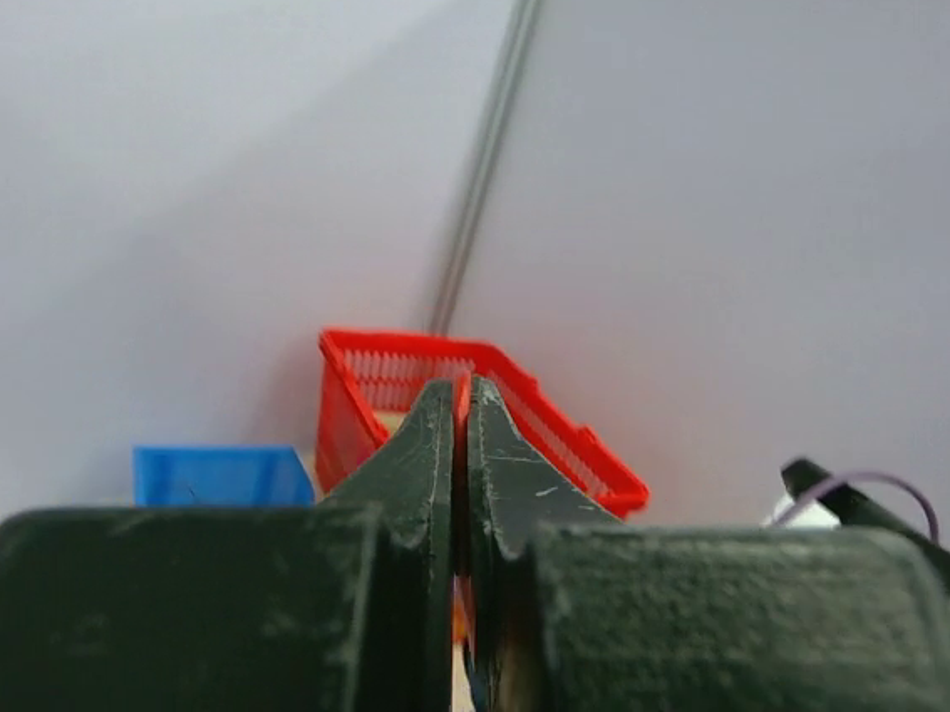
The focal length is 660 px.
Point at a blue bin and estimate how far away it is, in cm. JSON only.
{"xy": [173, 476], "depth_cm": 84.3}
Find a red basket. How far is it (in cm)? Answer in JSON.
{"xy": [377, 372], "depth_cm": 107.0}
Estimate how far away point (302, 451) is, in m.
1.12
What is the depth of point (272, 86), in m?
0.83
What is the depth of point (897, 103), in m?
0.69
